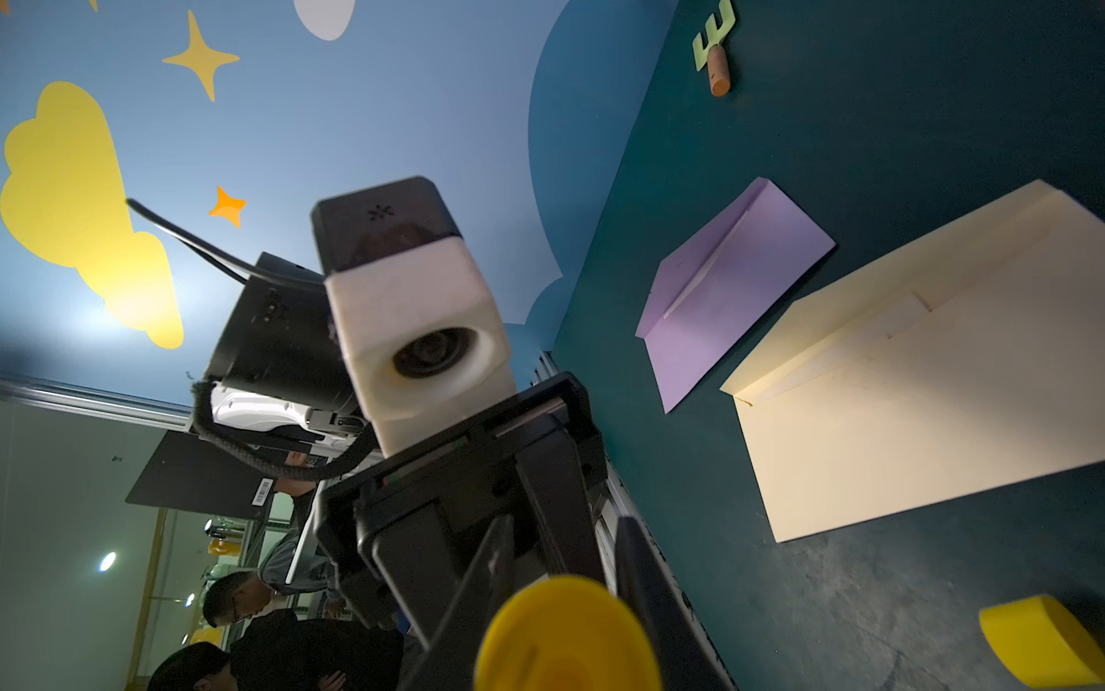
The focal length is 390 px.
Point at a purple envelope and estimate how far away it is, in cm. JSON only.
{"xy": [727, 274], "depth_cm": 39.5}
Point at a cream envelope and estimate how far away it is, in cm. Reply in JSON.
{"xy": [899, 409], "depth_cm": 23.1}
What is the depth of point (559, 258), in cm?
76.5
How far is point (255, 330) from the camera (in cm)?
15.6
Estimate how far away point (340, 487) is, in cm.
12.9
